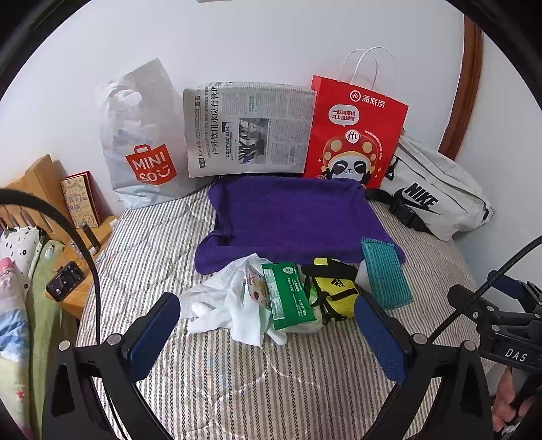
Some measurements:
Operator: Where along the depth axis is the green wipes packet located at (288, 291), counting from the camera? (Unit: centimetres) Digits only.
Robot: 28.7
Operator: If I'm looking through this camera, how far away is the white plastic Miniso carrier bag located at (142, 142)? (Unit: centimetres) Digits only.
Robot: 28.6
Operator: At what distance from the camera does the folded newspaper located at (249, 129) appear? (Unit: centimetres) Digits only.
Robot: 39.4
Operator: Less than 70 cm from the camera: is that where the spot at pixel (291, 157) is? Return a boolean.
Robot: true
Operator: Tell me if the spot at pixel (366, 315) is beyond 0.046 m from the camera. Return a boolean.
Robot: true
